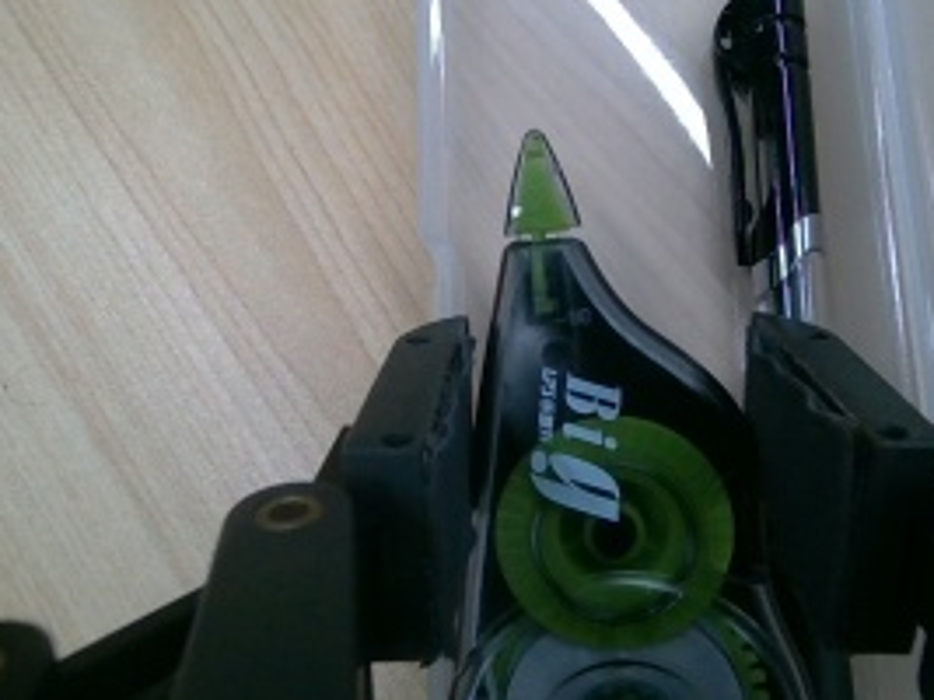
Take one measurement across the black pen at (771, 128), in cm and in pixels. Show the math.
Real size ≈ 1.4 cm
Edges: (730, 132), (814, 125)
Apparent size = sqrt((814 - 730)^2 + (132 - 125)^2) = 84 px
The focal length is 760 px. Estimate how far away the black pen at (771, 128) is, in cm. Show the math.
Distance = focal length * real size / apparent size = 760 * 1.4 / 84 = 12.7 cm
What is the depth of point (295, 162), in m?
0.14
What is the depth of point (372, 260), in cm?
13.3
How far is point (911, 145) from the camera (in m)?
0.14
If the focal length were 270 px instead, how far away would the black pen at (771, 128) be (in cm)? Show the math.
Distance = focal length * real size / apparent size = 270 * 1.4 / 84 = 4.5 cm
